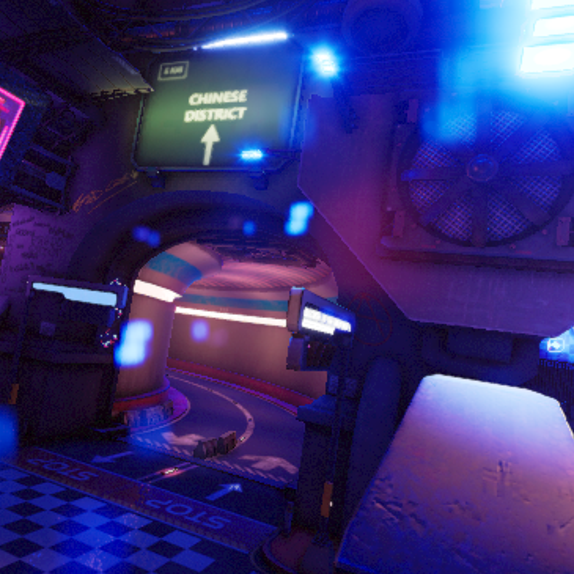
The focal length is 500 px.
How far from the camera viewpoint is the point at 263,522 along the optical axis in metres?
17.8

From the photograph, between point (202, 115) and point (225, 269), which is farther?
point (225, 269)

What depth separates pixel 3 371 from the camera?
23.1 meters

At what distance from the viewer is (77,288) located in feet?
66.6

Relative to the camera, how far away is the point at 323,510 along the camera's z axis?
14.3 meters

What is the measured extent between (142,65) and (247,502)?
65.4 feet

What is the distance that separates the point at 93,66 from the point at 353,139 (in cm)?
1168

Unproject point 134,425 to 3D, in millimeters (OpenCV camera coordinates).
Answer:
(-8778, 7832, 28007)

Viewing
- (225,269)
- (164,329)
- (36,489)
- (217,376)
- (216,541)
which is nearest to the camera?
(216,541)

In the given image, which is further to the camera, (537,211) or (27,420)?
(27,420)

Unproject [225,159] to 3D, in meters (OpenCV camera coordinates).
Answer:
(-2.63, -5.32, 20.57)

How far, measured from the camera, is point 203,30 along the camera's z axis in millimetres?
23158

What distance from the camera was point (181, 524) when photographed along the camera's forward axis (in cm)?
1619

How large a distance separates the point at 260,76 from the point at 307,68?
1956 mm

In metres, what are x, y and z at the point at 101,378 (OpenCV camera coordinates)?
(-9.91, 4.80, 25.80)

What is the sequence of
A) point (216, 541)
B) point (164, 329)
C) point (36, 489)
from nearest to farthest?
point (216, 541) → point (36, 489) → point (164, 329)

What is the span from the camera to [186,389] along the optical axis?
49.6 m

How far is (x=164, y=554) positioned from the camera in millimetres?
13910

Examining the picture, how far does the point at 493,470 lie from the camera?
1023mm

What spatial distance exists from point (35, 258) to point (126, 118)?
8366mm

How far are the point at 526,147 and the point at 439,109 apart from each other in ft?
7.08

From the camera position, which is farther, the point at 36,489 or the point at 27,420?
the point at 27,420

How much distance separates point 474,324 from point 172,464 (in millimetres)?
15670
